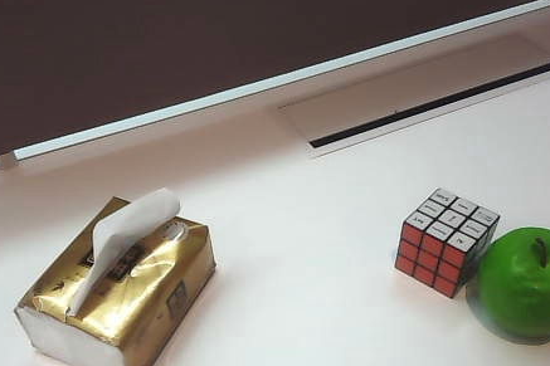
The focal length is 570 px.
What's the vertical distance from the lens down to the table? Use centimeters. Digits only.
39.2
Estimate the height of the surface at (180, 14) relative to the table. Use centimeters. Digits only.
12.8
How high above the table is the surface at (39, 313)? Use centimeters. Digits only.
5.9
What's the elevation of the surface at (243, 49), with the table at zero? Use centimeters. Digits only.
7.0
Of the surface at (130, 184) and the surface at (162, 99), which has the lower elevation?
surface at (130, 184)
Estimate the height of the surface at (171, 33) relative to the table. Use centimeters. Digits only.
11.0
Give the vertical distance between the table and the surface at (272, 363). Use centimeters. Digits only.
0.0
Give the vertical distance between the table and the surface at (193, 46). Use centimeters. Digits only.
9.0
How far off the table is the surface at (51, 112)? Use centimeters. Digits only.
5.7
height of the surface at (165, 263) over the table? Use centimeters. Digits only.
5.8
